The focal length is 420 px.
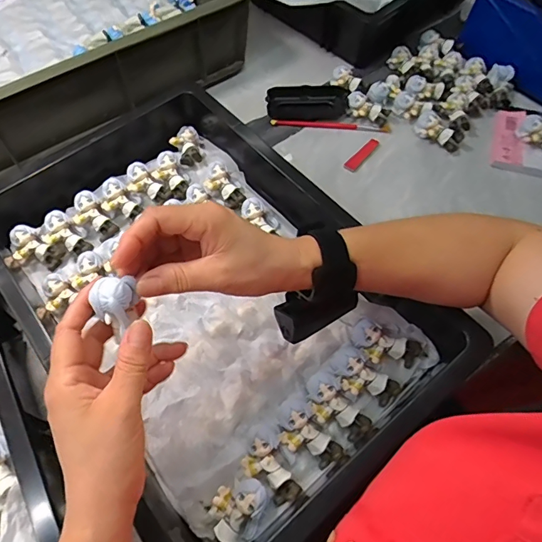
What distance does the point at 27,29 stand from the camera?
2.040ft

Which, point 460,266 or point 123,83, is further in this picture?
point 123,83

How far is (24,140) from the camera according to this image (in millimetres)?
536

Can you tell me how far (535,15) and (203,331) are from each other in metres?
0.502

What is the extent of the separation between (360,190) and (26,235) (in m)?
0.399

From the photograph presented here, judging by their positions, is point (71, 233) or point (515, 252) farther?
point (71, 233)

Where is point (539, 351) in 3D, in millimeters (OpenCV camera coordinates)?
(181, 54, 304)

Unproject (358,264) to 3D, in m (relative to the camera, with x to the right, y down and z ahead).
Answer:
(0.065, -0.005, 0.328)

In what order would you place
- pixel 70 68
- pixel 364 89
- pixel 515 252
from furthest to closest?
pixel 364 89 > pixel 70 68 > pixel 515 252

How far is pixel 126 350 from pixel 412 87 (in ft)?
1.662

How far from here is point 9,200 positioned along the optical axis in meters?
0.454

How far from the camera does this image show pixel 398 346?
1.324 ft

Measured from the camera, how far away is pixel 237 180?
1.683 feet

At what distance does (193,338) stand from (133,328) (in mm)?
162

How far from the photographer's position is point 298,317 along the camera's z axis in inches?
13.65

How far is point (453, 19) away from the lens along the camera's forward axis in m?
0.597

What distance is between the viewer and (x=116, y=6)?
2.148ft

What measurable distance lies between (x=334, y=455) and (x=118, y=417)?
0.205m

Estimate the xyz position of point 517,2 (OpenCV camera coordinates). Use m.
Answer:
(0.275, -0.302, 0.492)

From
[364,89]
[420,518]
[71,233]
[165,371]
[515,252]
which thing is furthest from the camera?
[364,89]

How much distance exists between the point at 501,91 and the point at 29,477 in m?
0.640

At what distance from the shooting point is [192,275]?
283mm

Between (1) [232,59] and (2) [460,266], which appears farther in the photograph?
(1) [232,59]
